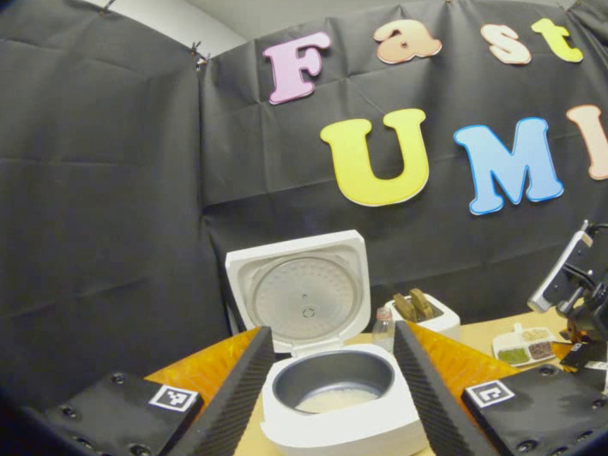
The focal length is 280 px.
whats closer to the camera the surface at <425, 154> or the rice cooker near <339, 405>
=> the rice cooker near <339, 405>
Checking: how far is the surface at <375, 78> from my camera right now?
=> 0.847 m
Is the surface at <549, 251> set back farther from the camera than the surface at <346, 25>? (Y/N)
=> N
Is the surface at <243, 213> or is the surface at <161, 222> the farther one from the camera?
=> the surface at <243, 213>
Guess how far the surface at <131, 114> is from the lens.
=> 0.777 m
